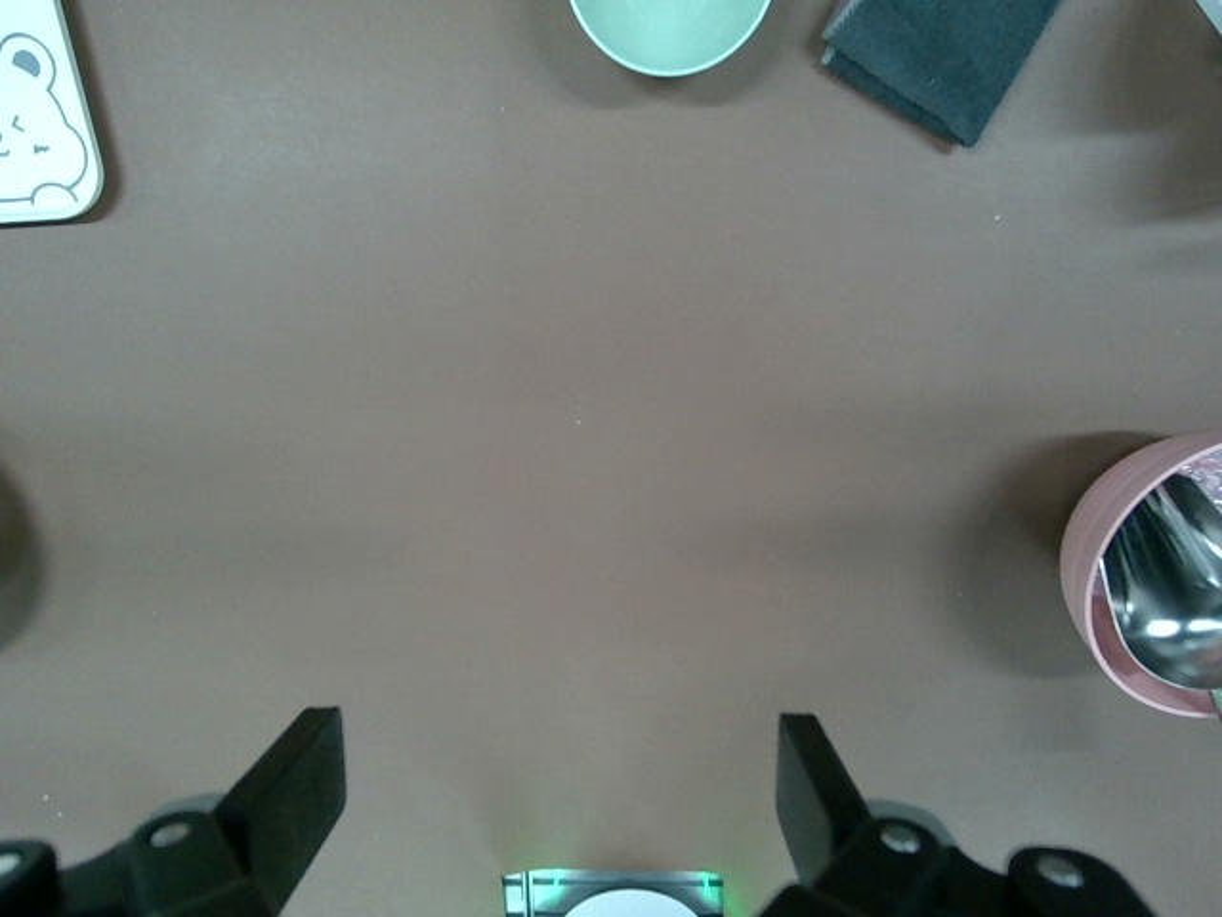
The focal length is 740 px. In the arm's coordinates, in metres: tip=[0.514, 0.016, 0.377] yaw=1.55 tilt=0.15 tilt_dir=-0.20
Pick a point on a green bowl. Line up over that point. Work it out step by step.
Green bowl: at (652, 37)
Where the gripper would land: (609, 406)
Offset right in the image ~ 0.031 m
Offset up in the image ~ 0.234 m
Image right, in the arm's axes = (cos(yaw), sin(yaw)) = (cos(1.55), sin(1.55)) = (0.021, 1.000)
Image up, in the arm's axes = (-sin(yaw), cos(yaw)) = (-1.000, 0.021)
Move = offset right * image right + offset up * image up = 0.031 * (0.021, 1.000) + 0.234 * (-1.000, 0.021) = (-0.233, 0.036) m
Goal = tip + move = (0.514, 0.016) + (-0.233, 0.036) = (0.281, 0.052) m
Length of the move = sqrt((-0.233)**2 + 0.036**2) = 0.236 m
Lined up to begin with (within 0.02 m)? 0.236 >= 0.02, so no
